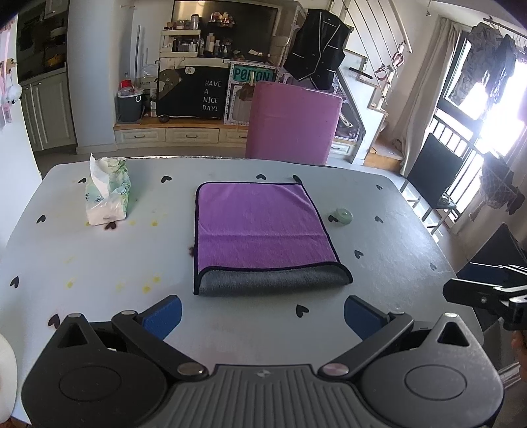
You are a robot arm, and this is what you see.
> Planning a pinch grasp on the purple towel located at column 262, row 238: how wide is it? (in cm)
About 29.8 centimetres.
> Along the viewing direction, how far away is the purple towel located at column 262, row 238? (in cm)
Around 51.9 centimetres.
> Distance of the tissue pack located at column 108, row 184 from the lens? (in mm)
Roughly 448 millimetres.
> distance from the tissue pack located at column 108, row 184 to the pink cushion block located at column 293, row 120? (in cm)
Roughly 176.5 centimetres.
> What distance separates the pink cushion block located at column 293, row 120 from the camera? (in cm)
Around 186.4 centimetres.
